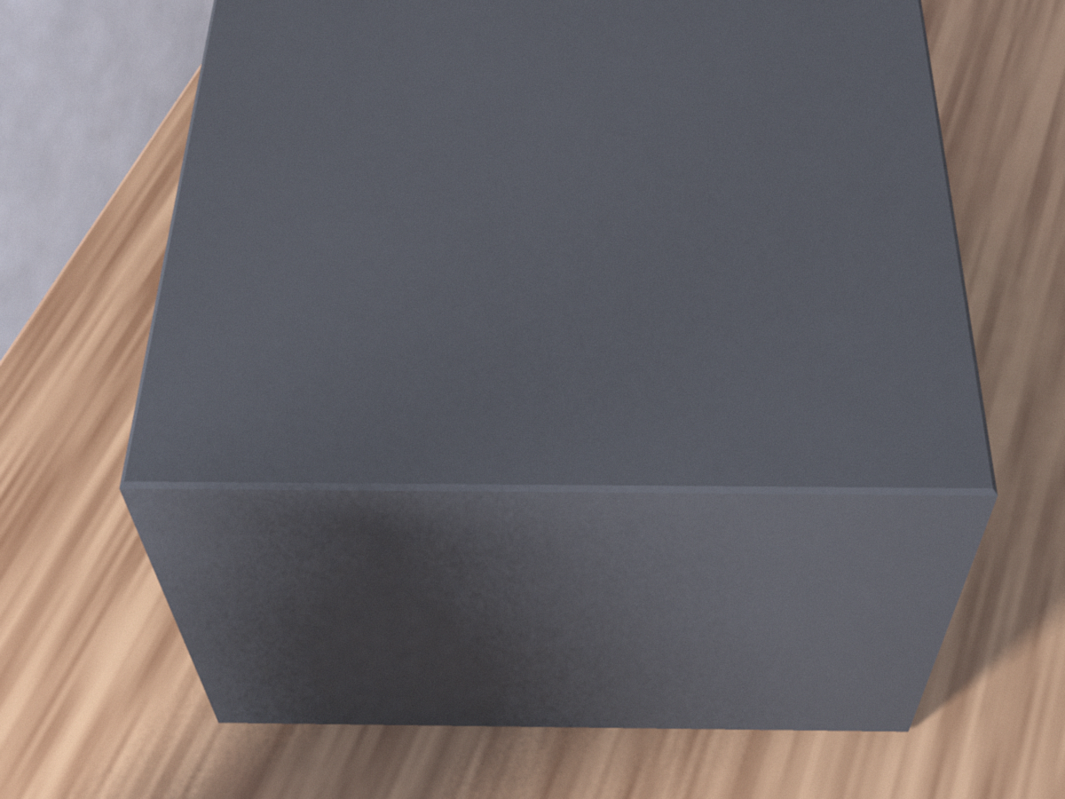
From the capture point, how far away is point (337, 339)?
0.276 meters

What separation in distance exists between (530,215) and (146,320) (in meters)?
0.135

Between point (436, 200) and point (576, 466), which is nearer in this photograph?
point (576, 466)

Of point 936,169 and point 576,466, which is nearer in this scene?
point 576,466

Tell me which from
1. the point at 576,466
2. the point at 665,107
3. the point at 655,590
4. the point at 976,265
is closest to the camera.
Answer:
the point at 576,466

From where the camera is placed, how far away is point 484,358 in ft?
0.897

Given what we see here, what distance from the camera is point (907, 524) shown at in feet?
0.868

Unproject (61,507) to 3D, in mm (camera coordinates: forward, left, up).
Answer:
(363, 101, -23)

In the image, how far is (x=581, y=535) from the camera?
27.0 centimetres

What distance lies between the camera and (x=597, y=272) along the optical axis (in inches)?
11.14

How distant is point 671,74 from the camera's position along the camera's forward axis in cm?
30.9

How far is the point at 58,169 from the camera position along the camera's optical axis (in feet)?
4.811

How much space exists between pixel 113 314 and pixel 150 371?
12.6 centimetres

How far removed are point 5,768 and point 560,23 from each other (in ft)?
0.585

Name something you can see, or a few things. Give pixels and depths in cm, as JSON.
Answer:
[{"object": "box", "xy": [563, 367], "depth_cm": 27.2}]

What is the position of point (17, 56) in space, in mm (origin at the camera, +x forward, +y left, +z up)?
(1360, 413, 275)

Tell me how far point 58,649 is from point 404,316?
11.8cm

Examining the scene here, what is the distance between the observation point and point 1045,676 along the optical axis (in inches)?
13.19
